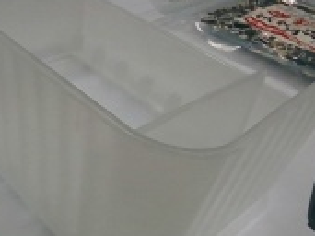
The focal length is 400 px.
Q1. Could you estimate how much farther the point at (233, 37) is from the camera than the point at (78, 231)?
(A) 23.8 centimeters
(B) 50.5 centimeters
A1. A

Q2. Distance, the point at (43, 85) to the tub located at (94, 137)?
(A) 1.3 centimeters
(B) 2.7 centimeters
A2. B

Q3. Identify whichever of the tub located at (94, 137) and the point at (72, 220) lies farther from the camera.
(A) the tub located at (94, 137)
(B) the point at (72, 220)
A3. B

